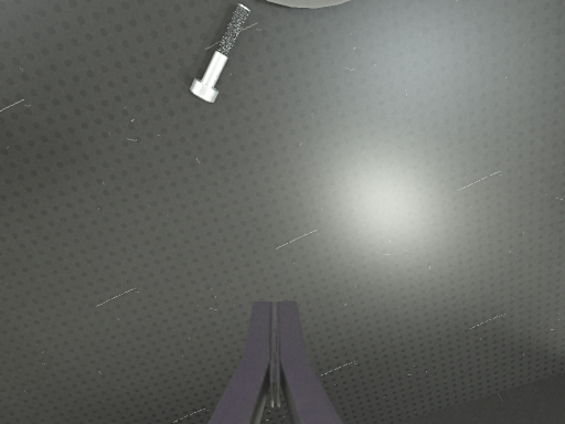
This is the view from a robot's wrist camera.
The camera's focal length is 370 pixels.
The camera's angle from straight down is 25 degrees.
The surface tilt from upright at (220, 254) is 90 degrees.
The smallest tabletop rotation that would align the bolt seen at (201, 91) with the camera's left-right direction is 60 degrees.
